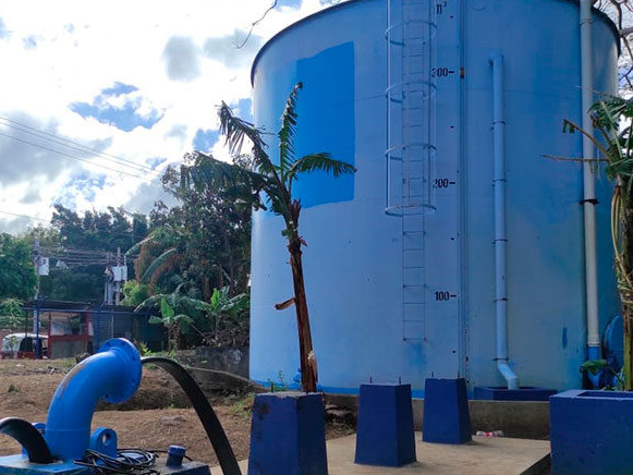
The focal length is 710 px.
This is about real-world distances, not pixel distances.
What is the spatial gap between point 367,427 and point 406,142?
6.44 meters

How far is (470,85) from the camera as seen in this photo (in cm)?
1289

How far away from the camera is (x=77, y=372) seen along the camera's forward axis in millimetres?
3997

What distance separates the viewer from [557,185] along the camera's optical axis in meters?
12.9

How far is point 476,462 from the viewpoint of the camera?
25.2 feet

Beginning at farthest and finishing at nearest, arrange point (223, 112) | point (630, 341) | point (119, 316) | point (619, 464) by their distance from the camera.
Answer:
point (119, 316) → point (223, 112) → point (630, 341) → point (619, 464)

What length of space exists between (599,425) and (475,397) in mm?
5276

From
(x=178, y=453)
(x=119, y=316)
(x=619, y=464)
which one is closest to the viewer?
(x=178, y=453)

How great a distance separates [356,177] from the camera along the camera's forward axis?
1309cm

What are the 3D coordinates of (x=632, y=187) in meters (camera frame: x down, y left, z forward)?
(-0.65, -4.15, 9.41)

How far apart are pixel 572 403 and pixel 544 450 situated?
2.07 meters

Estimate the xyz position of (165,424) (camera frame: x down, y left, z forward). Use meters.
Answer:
(2.81, 2.28, 10.56)

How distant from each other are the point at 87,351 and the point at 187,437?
18.2m

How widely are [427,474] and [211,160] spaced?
5945mm

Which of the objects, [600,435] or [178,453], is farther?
[600,435]

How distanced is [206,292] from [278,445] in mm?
23975

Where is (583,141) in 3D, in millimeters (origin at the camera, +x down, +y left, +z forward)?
(-1770, -4896, 13100)

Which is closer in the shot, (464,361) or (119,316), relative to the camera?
(464,361)

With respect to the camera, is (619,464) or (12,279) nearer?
(619,464)

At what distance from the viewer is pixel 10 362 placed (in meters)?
21.2

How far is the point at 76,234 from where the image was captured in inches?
2037

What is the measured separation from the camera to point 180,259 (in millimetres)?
29503

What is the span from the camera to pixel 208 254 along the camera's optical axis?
28039 mm
